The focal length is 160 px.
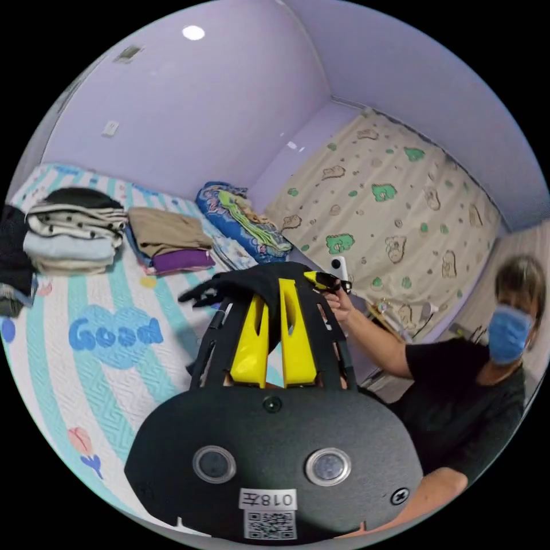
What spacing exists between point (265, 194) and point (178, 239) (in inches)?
61.24

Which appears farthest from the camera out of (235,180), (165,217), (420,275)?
(235,180)

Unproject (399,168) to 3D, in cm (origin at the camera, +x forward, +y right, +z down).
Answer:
(113.4, 127.0, -115.5)

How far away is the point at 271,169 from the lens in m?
1.81

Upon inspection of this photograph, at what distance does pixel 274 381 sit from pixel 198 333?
308 mm

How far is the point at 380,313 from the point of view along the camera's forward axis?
4.086ft

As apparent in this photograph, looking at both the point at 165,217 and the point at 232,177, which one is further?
the point at 232,177

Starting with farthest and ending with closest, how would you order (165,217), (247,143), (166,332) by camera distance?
(247,143) > (165,217) > (166,332)

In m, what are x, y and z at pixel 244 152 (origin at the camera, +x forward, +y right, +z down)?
(1.474, -0.367, -1.447)

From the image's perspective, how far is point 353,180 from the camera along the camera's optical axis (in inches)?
53.20

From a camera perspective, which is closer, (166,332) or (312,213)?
(166,332)

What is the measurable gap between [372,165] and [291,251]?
131.7 centimetres

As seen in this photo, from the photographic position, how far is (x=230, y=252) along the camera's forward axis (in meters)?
0.97

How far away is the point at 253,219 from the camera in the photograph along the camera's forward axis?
1.47 metres

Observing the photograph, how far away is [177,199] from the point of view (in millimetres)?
1268

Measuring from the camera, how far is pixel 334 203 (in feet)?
4.76

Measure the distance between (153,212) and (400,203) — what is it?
192.7 centimetres

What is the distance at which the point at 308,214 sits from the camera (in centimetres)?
157.5

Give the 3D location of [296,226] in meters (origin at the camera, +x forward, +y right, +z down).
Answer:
(1.642, 0.210, -0.560)

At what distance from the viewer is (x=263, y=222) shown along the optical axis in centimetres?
151.9

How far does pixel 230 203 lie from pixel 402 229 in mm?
1698

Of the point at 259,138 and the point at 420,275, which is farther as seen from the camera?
the point at 259,138

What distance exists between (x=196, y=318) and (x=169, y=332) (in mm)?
123
